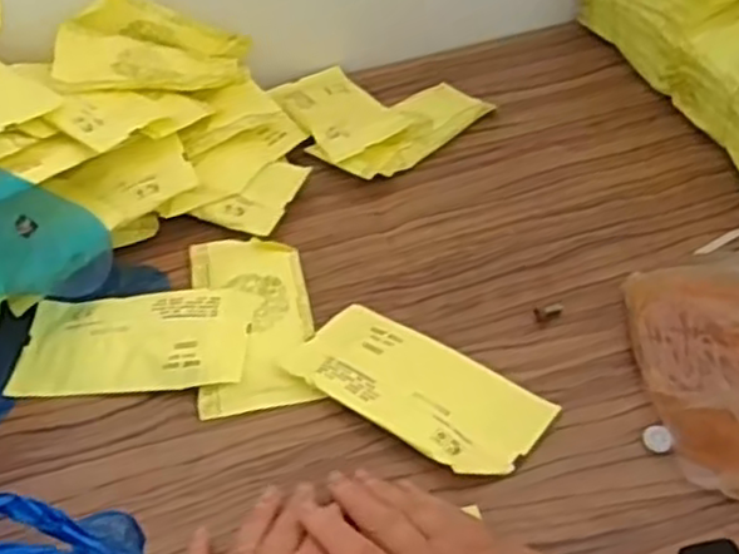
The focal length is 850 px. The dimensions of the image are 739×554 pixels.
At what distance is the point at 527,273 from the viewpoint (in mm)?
645

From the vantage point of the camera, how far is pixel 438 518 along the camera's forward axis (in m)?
0.476

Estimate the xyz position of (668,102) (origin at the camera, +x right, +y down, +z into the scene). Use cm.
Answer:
(27.1, -15.9, 77.0)

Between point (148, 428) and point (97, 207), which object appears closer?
point (148, 428)

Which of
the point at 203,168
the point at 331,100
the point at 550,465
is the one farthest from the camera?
the point at 331,100

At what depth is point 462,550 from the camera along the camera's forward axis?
1.475 feet

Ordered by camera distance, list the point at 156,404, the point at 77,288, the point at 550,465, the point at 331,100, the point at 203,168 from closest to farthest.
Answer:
the point at 550,465, the point at 156,404, the point at 77,288, the point at 203,168, the point at 331,100

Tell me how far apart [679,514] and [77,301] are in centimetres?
44.9

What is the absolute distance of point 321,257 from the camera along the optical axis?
2.220 feet

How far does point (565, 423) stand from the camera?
54.0 cm

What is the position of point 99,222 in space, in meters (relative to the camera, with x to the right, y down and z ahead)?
(-0.210, -0.042, 0.660)

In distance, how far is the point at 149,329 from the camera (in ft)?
2.007

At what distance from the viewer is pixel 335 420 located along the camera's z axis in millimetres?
549

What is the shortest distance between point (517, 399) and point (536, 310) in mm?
78

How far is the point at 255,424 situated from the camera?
55.6 cm

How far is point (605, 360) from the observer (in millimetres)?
566

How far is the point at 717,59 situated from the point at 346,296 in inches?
14.12

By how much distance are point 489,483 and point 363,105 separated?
418 millimetres

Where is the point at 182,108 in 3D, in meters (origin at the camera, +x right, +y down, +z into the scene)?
(-0.160, -0.145, 0.728)

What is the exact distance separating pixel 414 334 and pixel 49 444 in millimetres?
258

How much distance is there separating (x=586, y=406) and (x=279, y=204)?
30.9 centimetres

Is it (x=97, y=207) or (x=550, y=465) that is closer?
(x=550, y=465)

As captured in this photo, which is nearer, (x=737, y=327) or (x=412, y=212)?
(x=737, y=327)
